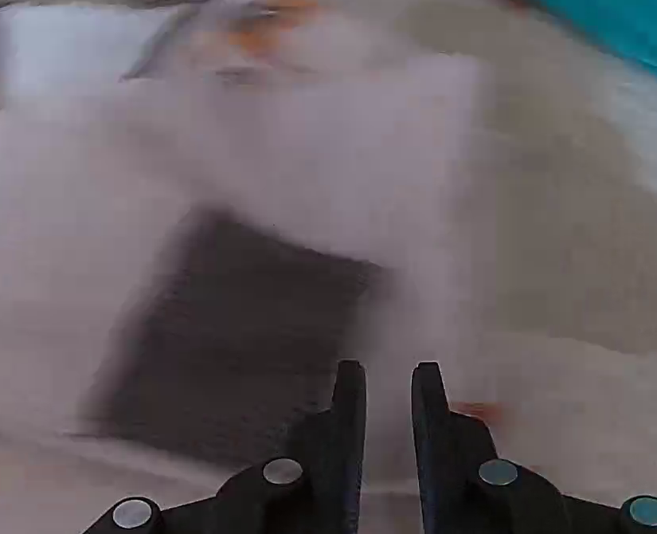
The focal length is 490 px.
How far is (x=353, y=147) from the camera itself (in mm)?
175

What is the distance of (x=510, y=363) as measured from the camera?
0.16 metres

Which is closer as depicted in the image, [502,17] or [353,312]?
[353,312]

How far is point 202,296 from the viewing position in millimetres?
152

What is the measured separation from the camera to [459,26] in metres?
0.23

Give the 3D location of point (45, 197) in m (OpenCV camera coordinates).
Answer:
(-0.112, -0.026, 0.169)

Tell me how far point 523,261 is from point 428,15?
14.5 cm

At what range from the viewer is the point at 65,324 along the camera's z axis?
14.8 centimetres

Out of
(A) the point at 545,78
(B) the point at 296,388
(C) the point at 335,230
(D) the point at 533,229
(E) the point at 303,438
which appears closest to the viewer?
(E) the point at 303,438

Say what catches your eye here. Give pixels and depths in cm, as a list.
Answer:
- grey cuff (234, 329): 14.7 cm

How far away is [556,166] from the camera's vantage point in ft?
0.64

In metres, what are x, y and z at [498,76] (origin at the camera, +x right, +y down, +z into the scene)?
(0.081, -0.093, 0.216)

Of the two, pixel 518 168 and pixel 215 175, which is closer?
pixel 215 175

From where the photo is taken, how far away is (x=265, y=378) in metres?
0.14

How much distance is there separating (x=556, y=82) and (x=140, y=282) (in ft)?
0.69

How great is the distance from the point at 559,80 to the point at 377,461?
0.20 metres

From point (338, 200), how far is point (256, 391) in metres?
0.07

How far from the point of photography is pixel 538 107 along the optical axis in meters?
0.21
